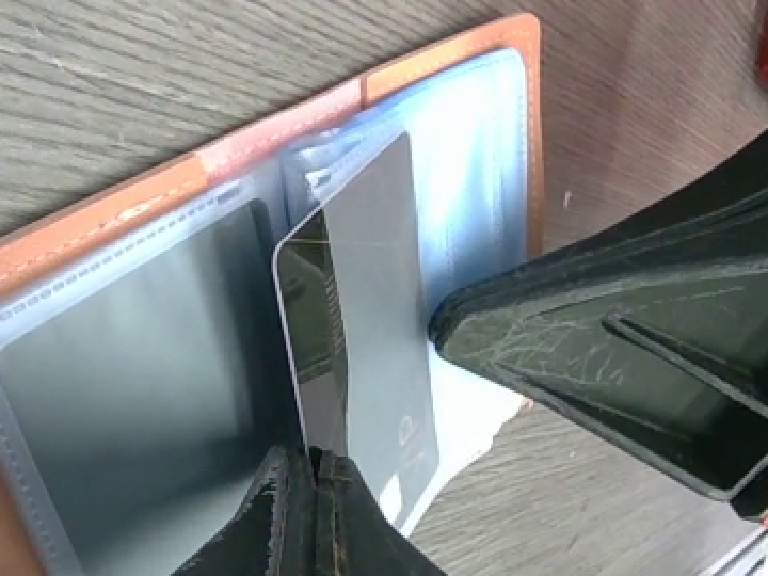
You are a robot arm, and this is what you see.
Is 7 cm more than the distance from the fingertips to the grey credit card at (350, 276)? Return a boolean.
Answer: true
